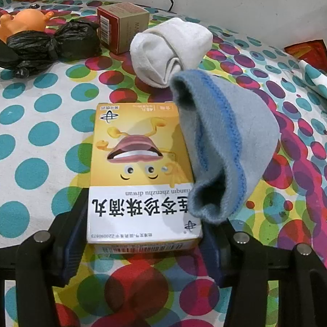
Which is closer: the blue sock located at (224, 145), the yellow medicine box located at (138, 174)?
The blue sock
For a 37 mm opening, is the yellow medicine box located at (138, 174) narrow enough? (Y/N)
N
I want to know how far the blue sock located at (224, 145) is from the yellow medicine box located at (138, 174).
4.7 cm
